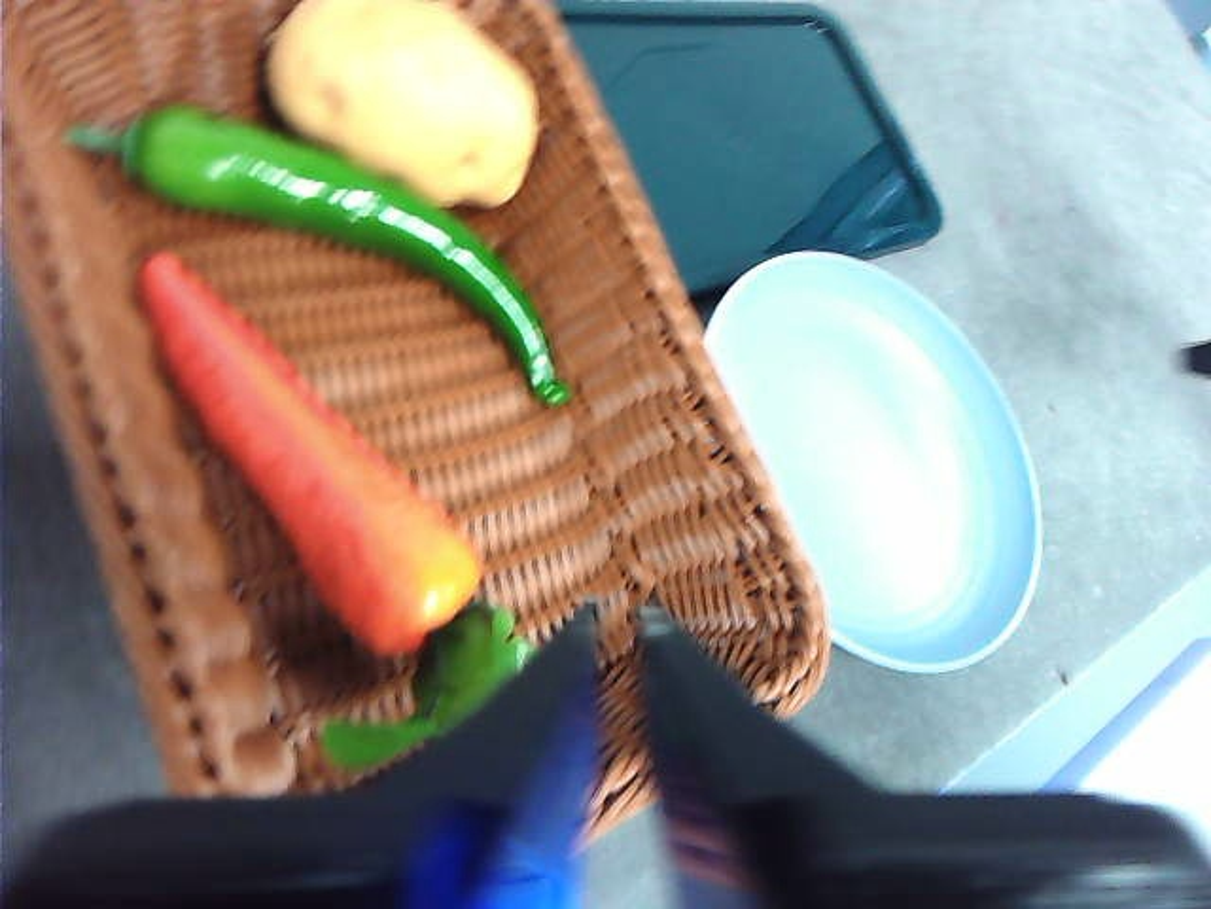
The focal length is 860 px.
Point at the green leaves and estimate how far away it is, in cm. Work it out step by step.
Location: (445, 673)
Endpoints: (339, 770), (513, 624)
Span in the image = √((513 − 339)² + (770 − 624)²) = 227 px
True span ≈ 6.0 cm
Depth = focal length × true span ÷ span in the image = 860 × 6.0 ÷ 227 = 22.7 cm
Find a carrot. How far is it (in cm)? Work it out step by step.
Location: (305, 455)
Endpoints: (140, 290), (446, 624)
Span in the image = √((446 − 140)² + (624 − 290)²) = 453 px
True span ≈ 13.5 cm
Depth = focal length × true span ÷ span in the image = 860 × 13.5 ÷ 453 = 25.6 cm
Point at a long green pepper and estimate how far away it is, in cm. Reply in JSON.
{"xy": [360, 207], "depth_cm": 29.0}
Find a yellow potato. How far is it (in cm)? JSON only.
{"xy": [402, 95], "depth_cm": 28.2}
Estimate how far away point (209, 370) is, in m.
0.247
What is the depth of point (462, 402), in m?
0.310
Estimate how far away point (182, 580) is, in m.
0.205
